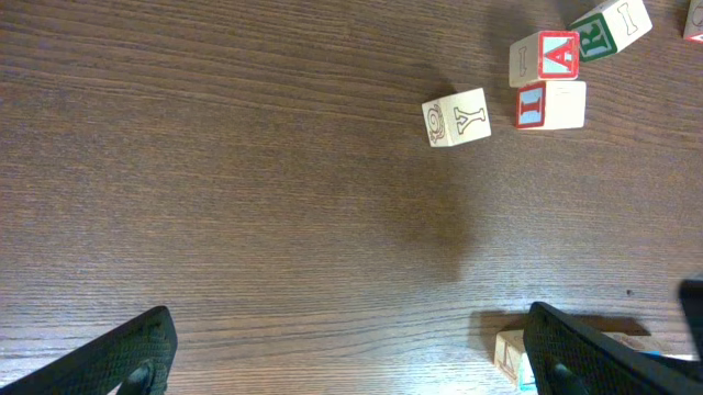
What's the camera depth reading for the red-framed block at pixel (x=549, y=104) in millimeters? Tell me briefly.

Looking through the camera, the red-framed block at pixel (x=549, y=104) is about 231 millimeters away.

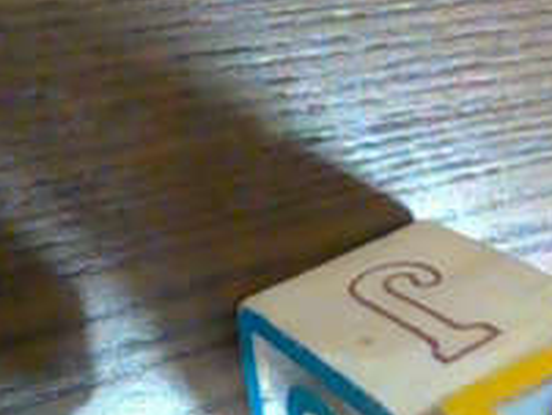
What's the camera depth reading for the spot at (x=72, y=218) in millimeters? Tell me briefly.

Looking through the camera, the spot at (x=72, y=218) is about 94 millimeters away.

